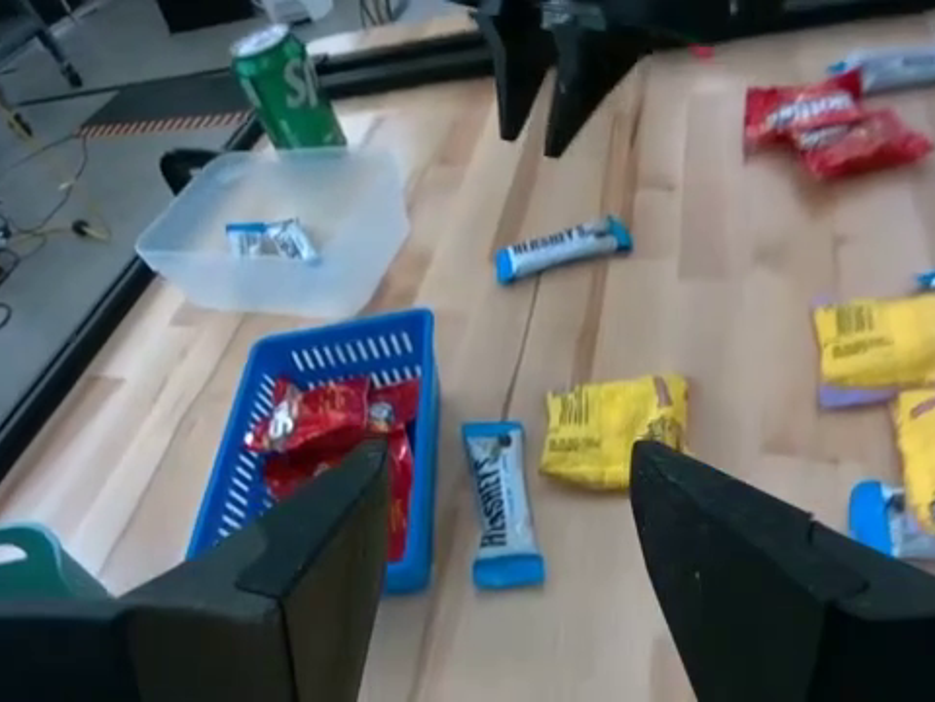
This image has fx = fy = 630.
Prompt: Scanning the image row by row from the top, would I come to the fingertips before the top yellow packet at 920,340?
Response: no

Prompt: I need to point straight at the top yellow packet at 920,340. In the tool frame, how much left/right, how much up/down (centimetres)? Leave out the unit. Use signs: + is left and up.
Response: (-20.6, -3.7)

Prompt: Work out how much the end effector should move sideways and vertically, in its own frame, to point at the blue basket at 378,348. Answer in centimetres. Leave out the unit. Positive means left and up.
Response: (5.6, -6.5)

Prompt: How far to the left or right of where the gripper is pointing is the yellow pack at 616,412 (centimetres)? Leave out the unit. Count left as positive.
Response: -7.1

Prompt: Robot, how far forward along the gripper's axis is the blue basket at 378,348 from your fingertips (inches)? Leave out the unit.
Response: 9.9

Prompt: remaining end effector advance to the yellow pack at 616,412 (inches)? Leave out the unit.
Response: 7.7

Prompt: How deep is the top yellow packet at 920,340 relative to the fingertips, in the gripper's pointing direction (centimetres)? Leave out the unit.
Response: 18.1

